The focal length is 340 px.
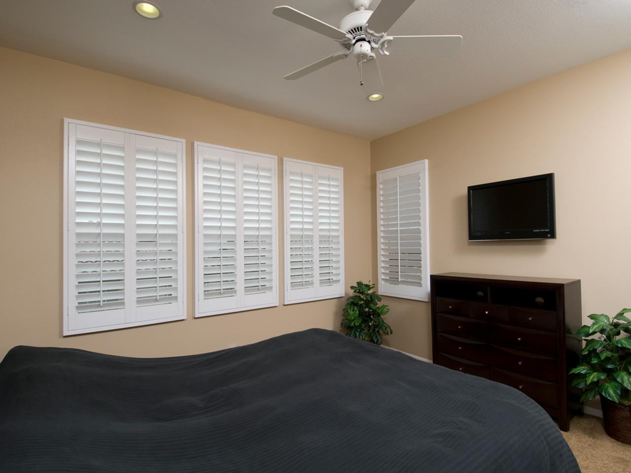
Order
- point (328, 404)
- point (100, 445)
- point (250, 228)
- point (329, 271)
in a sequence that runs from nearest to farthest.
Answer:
point (100, 445), point (328, 404), point (250, 228), point (329, 271)

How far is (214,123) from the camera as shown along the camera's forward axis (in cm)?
331

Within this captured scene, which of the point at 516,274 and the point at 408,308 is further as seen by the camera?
the point at 408,308

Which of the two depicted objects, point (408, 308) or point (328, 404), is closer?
point (328, 404)

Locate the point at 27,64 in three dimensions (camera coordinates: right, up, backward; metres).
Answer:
(-2.10, 1.25, -2.45)

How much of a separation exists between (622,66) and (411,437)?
3.08m

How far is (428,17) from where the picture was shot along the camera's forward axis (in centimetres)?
210

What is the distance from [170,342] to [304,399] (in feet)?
6.69

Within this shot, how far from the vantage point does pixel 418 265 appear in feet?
12.7

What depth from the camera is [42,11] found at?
2.01m

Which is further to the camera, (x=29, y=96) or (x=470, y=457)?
(x=29, y=96)

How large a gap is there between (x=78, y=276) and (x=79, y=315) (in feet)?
0.98

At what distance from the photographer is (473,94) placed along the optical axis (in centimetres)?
323

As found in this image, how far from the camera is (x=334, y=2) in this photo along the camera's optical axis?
1952 mm

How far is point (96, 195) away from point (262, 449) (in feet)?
8.02

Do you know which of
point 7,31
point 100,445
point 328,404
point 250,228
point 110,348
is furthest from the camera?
point 250,228

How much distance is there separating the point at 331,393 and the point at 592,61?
10.4ft

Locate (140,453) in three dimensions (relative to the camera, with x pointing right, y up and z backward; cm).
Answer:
(-54, -68, -105)

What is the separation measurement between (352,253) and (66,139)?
3.14m

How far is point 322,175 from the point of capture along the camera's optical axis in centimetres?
409

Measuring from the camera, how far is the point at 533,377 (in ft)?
8.52

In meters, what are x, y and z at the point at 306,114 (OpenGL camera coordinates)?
(-0.10, 1.33, -3.65)

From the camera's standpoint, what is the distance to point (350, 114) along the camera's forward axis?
3.66m
